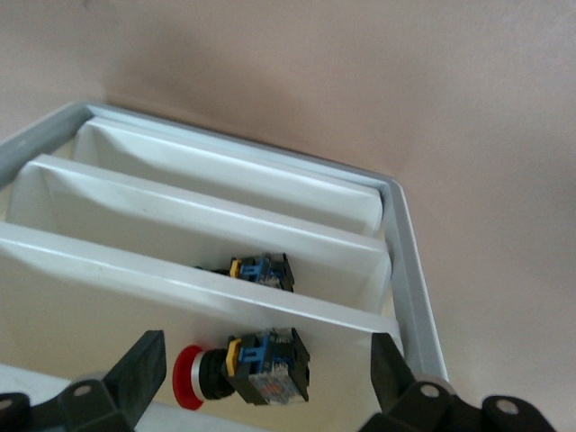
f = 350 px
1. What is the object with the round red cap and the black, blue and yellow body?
A push-button switch
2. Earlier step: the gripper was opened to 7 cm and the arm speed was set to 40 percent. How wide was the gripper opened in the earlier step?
The gripper was opened to 7 cm.
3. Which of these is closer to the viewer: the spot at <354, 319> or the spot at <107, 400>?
spot at <107, 400>
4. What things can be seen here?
White compartments with a grey frame, a red-capped switch, another partly hidden switch part, black gripper fingers and a plain beige surface.
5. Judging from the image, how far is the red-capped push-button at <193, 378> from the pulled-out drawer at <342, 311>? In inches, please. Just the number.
3.9
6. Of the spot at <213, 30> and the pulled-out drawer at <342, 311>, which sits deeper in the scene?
spot at <213, 30>
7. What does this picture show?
A black two-fingered gripper is over white trays or compartments in a grey frame, with a red-capped push-button switch in one and a similar switch part partly hidden in another.
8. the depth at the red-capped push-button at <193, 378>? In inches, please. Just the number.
8.2
